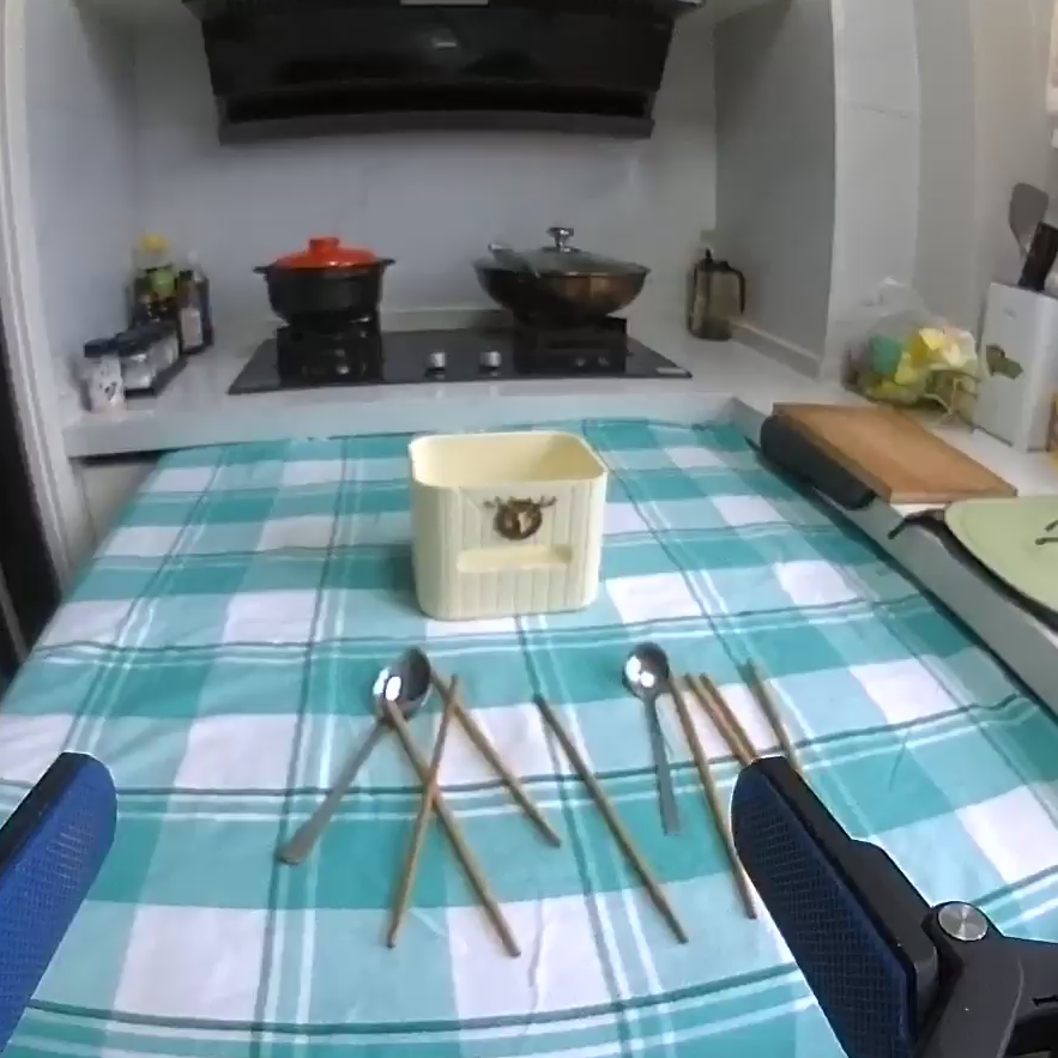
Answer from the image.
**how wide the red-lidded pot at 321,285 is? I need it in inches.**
It's about 8.3 inches across.

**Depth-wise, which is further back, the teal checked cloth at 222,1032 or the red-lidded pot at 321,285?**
The red-lidded pot is the farther one.

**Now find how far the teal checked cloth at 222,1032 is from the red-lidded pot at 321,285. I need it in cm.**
Roughly 110.0 centimetres in a straight line.

